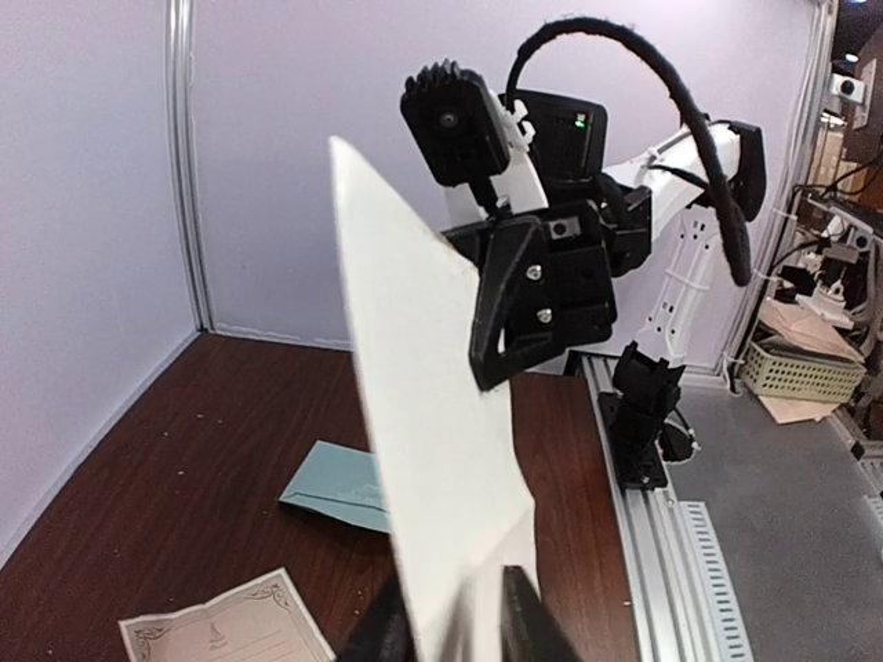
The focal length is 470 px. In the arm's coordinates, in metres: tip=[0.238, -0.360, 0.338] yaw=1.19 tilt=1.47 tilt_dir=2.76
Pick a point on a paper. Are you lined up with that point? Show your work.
Paper: at (258, 621)
Spot straight below the gripper: (459, 585)
Offset right in the picture ≈ -0.167 m
Offset up in the picture ≈ 0.124 m (measured in the arm's xy plane; from this camera angle, the point appears below the landing spot)
Picture right, in the arm's axes = (cos(yaw), sin(yaw)) = (cos(1.19), sin(1.19)) = (0.372, 0.928)
Picture up, in the arm's axes = (-sin(yaw), cos(yaw)) = (-0.928, 0.372)
Move = offset right × picture right + offset up × picture up = -0.167 × (0.372, 0.928) + 0.124 × (-0.928, 0.372) = (-0.177, -0.109) m
New position = tip + move = (0.238, -0.360) + (-0.177, -0.109) = (0.061, -0.469) m
Length of the move = √((-0.177)² + (-0.109)²) = 0.208 m
Lined up (within 0.02 m)? 0.208 ≥ 0.02, so no
